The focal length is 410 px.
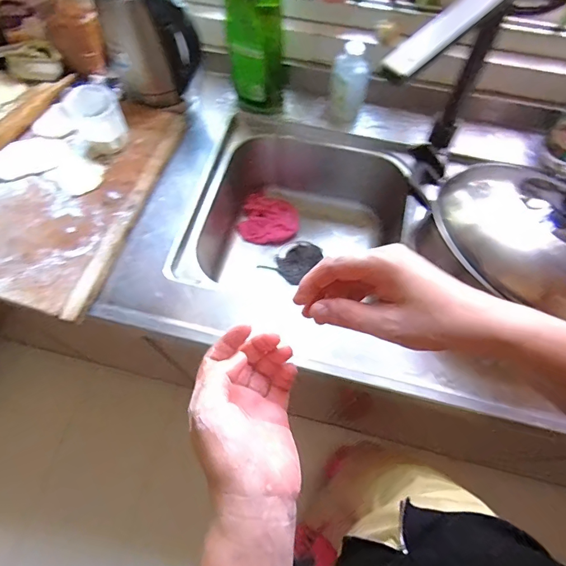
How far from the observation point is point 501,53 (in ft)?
2.395

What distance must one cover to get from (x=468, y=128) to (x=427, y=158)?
0.846 ft

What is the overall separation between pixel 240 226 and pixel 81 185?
0.339 m

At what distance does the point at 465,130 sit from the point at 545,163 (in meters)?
0.168

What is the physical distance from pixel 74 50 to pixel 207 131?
1.074ft

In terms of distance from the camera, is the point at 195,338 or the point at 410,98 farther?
the point at 410,98

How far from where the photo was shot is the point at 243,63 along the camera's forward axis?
739 millimetres

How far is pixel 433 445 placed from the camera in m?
1.086

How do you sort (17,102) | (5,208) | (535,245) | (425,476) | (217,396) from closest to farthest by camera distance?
1. (217,396)
2. (535,245)
3. (425,476)
4. (5,208)
5. (17,102)

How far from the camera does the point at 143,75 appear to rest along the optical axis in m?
0.743

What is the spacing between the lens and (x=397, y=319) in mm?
271

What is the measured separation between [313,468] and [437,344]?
1026 millimetres

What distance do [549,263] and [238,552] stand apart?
0.515 m

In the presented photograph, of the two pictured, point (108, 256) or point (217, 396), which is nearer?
point (217, 396)

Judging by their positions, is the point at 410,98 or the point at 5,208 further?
the point at 410,98

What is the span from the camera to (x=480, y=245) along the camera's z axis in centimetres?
57.2

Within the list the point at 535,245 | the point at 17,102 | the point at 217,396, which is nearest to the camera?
the point at 217,396

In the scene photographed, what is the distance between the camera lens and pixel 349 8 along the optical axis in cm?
71.1

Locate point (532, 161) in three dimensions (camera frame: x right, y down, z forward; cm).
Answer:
(50.2, -24.4, 81.7)

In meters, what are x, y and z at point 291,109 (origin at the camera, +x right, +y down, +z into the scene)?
(0.017, -0.358, 0.839)

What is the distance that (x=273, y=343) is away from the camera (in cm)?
32.2

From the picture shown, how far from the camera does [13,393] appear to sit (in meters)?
1.439

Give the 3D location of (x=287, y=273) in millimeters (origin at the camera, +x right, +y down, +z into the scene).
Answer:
(9, -22, 906)
